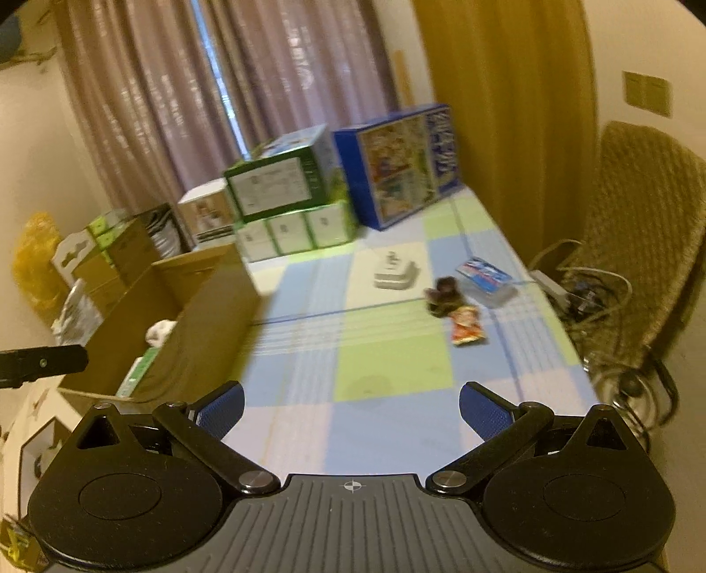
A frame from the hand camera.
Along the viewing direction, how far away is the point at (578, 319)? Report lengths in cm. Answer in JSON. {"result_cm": 75.5}
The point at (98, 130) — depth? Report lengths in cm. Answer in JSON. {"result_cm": 138.0}
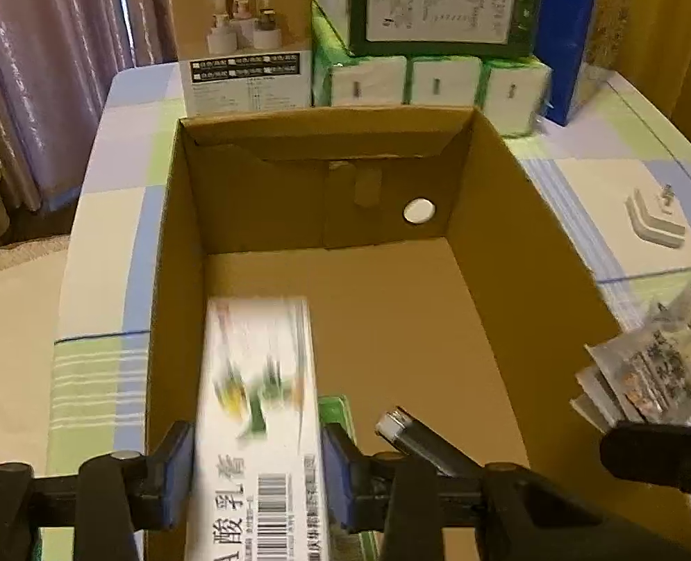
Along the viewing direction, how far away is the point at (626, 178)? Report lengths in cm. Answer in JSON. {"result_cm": 54.5}
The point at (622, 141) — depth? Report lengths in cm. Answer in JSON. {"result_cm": 59.9}
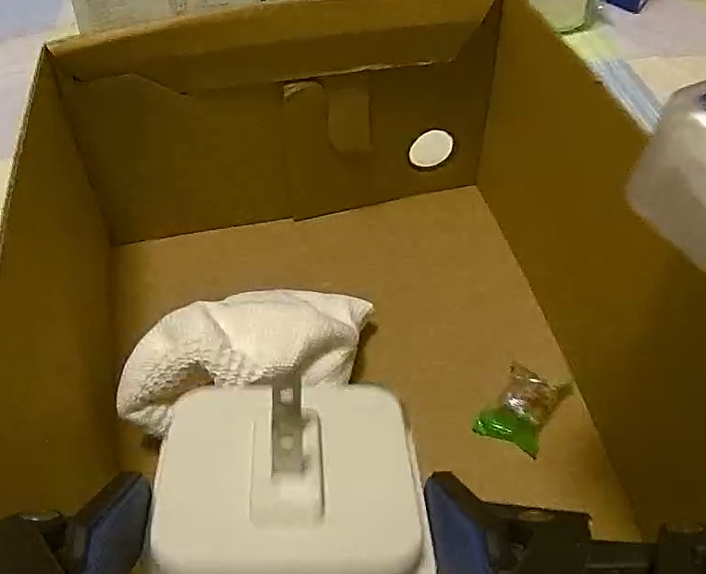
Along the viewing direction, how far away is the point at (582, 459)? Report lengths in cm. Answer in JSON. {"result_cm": 28.3}
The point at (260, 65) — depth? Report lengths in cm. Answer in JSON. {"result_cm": 29.4}
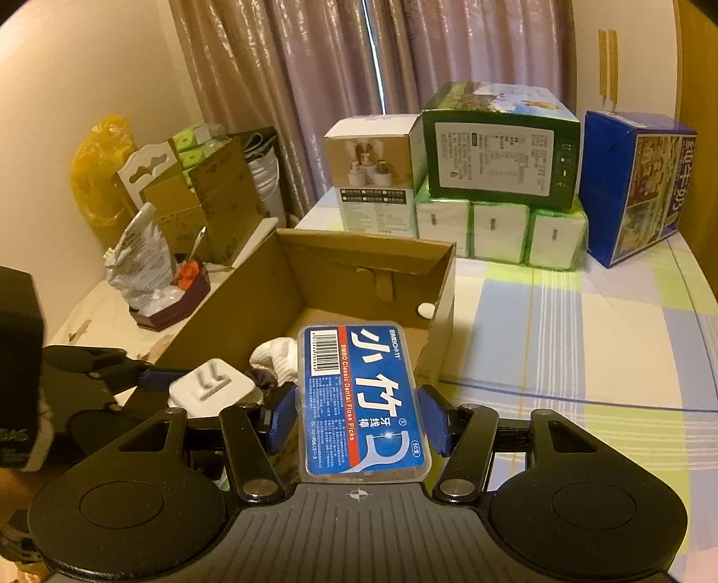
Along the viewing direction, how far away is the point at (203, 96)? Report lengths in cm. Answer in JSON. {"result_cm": 143.1}
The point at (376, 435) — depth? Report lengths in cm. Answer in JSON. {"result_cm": 12.0}
